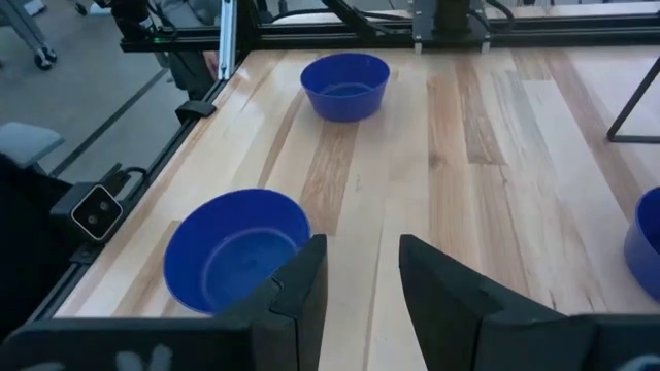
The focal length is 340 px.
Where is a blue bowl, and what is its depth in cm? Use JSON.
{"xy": [239, 237], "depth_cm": 32.1}
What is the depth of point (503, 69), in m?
0.492
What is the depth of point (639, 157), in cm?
34.7
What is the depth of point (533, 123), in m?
0.401
